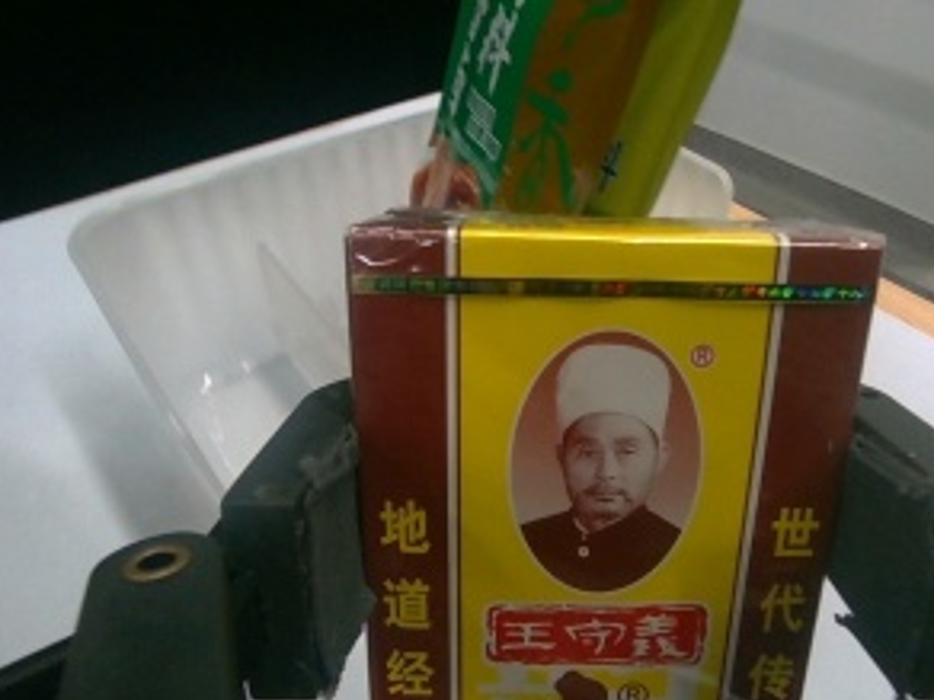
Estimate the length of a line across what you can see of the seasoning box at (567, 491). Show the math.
Actual span ≈ 5.7 cm
Edges: (364, 485), (837, 501)
Apparent span = sqrt((837 - 364)^2 + (501 - 485)^2) = 473 px
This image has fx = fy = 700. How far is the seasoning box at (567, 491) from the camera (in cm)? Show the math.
Distance from the camera = focal length * actual span / apparent span = 700 * 5.7 / 473 = 8.4 cm
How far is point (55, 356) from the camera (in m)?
0.328
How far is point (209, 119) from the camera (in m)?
1.011
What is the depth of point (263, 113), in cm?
107.0
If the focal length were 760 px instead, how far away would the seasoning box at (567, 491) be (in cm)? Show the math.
Distance from the camera = focal length * actual span / apparent span = 760 * 5.7 / 473 = 9.2 cm
